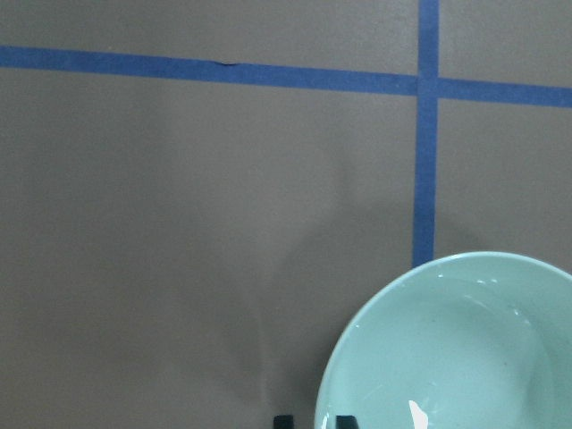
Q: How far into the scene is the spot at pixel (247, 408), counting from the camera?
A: 18.1 centimeters
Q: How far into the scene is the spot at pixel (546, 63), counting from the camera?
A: 19.7 centimeters
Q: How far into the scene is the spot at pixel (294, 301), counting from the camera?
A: 18.5 centimeters
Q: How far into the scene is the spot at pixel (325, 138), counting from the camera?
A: 19.1 centimeters
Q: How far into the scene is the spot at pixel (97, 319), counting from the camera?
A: 18.2 centimeters
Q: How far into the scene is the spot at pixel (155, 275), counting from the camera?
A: 18.4 centimeters
